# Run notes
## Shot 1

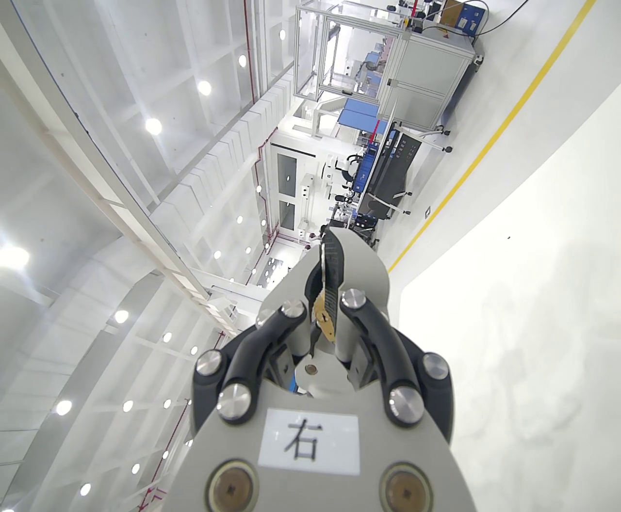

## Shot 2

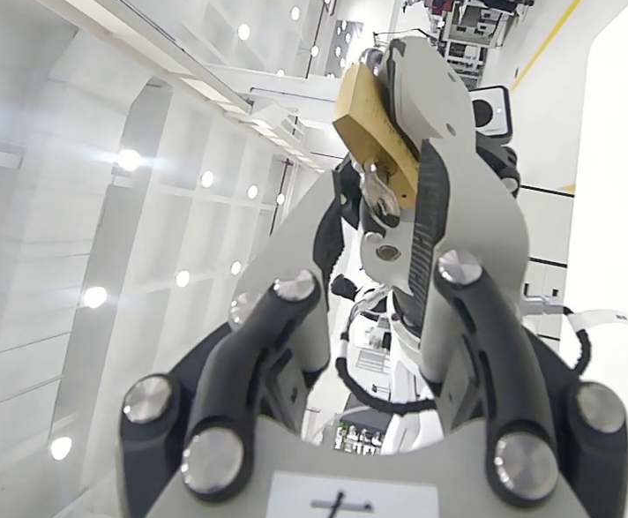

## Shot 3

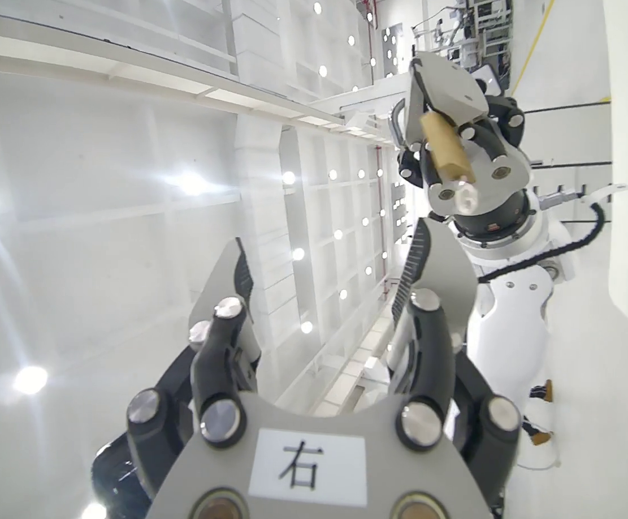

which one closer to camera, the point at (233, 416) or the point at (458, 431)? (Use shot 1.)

The point at (233, 416).

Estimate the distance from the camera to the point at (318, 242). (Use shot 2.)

12.3 centimetres.

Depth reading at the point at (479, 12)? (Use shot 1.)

228.3 centimetres.

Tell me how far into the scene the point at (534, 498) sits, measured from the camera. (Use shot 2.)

7.0 centimetres.

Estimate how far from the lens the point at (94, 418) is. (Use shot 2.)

537.2 centimetres.

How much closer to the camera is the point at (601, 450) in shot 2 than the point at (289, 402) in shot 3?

449.4 centimetres.

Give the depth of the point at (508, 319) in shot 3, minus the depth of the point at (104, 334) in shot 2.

-483.4 centimetres.

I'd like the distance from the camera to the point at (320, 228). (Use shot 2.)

12.6 centimetres.

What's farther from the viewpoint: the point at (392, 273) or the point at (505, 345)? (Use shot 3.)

The point at (392, 273).

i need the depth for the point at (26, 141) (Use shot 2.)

363.1 centimetres.

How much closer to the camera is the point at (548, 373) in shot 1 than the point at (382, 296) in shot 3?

734.2 centimetres.

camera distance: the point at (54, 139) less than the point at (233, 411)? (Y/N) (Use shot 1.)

N.

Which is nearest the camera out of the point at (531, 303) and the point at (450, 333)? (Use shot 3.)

The point at (450, 333).

